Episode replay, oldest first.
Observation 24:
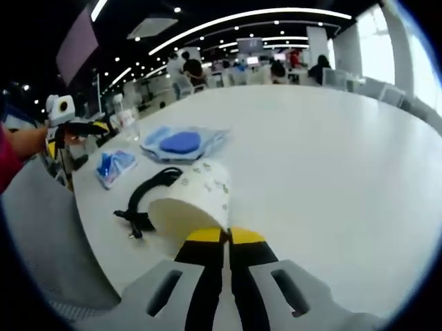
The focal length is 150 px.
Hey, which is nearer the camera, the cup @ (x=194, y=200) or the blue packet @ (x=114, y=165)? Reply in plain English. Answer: Of the blue packet @ (x=114, y=165) and the cup @ (x=194, y=200), the one nearer the lens is the cup.
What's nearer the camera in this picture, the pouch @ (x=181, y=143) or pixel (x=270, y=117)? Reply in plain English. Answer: In the depth comparison of the pouch @ (x=181, y=143) and pixel (x=270, y=117), the closer one is the pouch @ (x=181, y=143).
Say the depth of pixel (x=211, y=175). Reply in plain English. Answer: The image puts pixel (x=211, y=175) at a depth of 136 mm.
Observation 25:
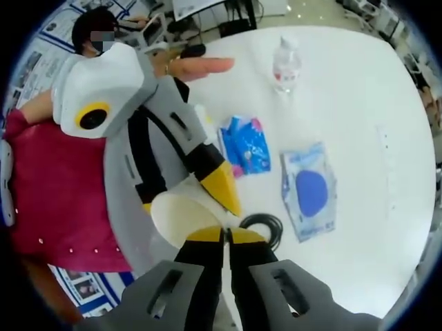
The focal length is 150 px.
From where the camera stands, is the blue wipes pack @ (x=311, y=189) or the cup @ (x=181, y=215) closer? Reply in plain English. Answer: Depth-wise, of the blue wipes pack @ (x=311, y=189) and the cup @ (x=181, y=215), the nearer is the cup.
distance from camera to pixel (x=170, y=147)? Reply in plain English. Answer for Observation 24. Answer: Seen from the camera, pixel (x=170, y=147) lies at a depth of 307 mm.
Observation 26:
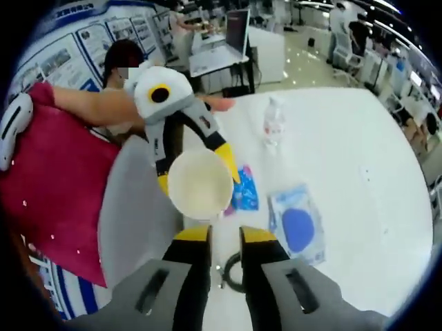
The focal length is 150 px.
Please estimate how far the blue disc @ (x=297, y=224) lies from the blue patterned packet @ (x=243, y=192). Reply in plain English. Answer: A string stretched from the blue disc @ (x=297, y=224) to the blue patterned packet @ (x=243, y=192) would measure 160 mm.
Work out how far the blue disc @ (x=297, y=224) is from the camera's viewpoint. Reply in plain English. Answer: From the lens, the blue disc @ (x=297, y=224) is about 301 mm away.
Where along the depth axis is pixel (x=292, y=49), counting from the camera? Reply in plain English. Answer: Along the camera's viewing axis, pixel (x=292, y=49) is 2899 mm out.
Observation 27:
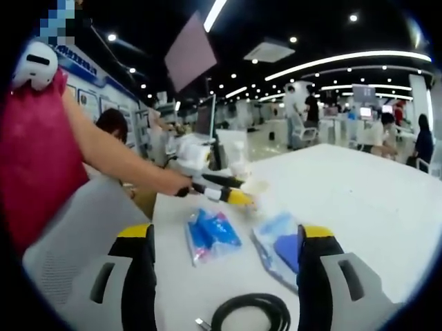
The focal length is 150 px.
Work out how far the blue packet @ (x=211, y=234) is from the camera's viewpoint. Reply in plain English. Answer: As far as I can tell, the blue packet @ (x=211, y=234) is 271 mm from the camera.
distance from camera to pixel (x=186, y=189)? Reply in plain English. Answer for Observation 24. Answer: The estimated depth of pixel (x=186, y=189) from the camera is 107 mm.
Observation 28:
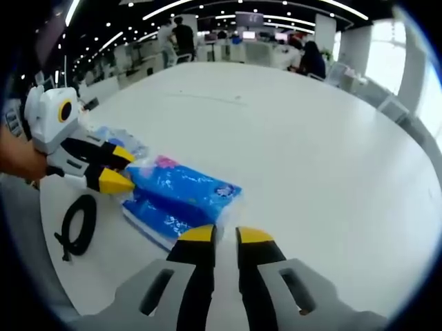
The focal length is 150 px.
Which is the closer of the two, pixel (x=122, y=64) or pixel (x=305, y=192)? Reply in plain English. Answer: The nearer to the camera, of pixel (x=122, y=64) and pixel (x=305, y=192), is pixel (x=305, y=192).
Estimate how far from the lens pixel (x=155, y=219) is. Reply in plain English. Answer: Pixel (x=155, y=219) has a depth from the camera of 145 mm.
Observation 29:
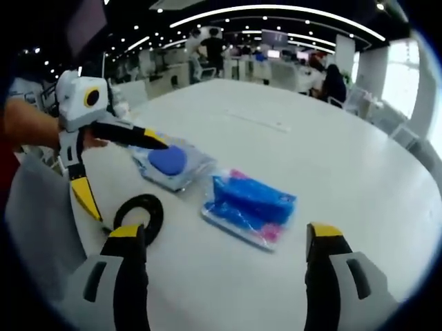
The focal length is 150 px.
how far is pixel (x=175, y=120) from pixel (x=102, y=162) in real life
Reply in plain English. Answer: Going straight from pixel (x=102, y=162) to pixel (x=175, y=120) covers 292 mm.
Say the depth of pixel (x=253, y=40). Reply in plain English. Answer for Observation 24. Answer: From the lens, pixel (x=253, y=40) is about 2357 mm away.
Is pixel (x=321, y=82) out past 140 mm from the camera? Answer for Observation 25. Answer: yes
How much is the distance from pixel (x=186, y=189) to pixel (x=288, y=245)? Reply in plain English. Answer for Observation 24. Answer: A straight line from pixel (x=186, y=189) to pixel (x=288, y=245) would be 106 mm long.
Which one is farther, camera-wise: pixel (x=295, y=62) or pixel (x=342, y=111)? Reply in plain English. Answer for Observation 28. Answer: Between pixel (x=295, y=62) and pixel (x=342, y=111), the greater distance from the camera belongs to pixel (x=295, y=62).
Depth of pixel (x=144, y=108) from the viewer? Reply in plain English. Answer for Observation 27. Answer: Pixel (x=144, y=108) sits 4210 mm from the camera.
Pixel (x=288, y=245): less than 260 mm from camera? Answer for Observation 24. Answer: yes
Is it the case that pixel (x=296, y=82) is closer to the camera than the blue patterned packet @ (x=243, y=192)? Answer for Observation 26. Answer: no
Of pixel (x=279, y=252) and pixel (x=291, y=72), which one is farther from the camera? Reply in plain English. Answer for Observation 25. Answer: Comparing how far pixel (x=291, y=72) and pixel (x=279, y=252) are from the camera, the farther is pixel (x=279, y=252).
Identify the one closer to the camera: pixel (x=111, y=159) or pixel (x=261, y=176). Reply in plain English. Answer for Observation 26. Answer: Depth-wise, of pixel (x=111, y=159) and pixel (x=261, y=176), the nearer is pixel (x=111, y=159).
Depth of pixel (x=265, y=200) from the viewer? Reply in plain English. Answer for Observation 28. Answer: Seen from the camera, pixel (x=265, y=200) lies at a depth of 173 mm.
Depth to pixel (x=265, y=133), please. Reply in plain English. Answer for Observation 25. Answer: In camera coordinates, pixel (x=265, y=133) has a depth of 334 mm.
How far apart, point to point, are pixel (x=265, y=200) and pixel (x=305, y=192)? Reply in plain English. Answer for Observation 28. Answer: The segment joining pixel (x=265, y=200) and pixel (x=305, y=192) has a length of 59 mm.
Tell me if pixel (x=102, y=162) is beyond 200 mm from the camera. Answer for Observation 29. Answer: yes
